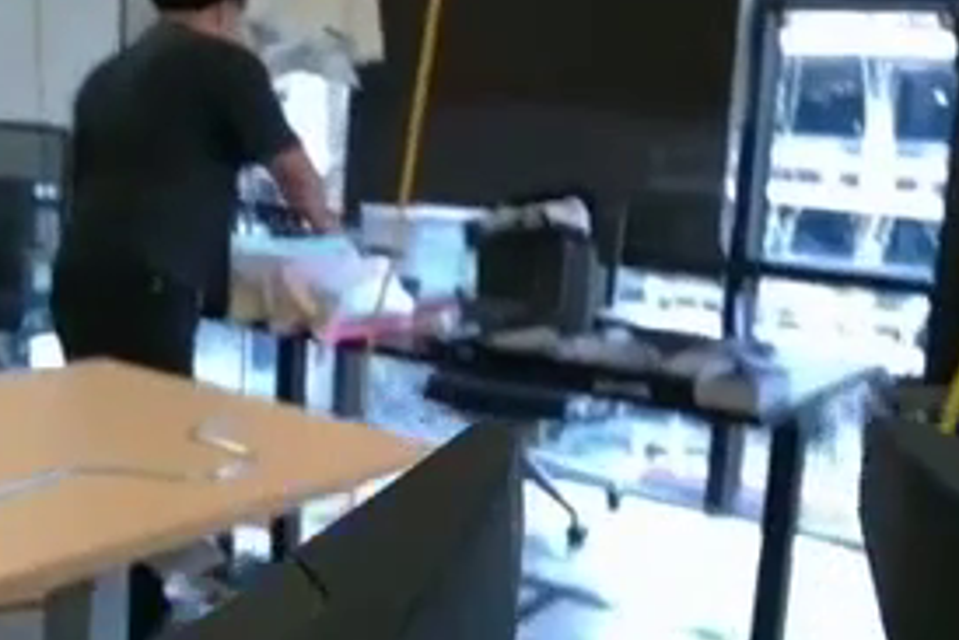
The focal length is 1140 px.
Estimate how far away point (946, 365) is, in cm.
116.9
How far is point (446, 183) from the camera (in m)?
4.004
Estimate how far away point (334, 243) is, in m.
2.762
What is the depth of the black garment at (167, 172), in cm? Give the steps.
Actual size ≈ 45.6 cm
Endpoints: (136, 264), (214, 40)
Size in the image = √((214 − 136)² + (264 − 40)²) = 237 px
Depth = focal length × actual size ÷ size in the image = 1140 × 45.6 ÷ 237 = 219.3 cm
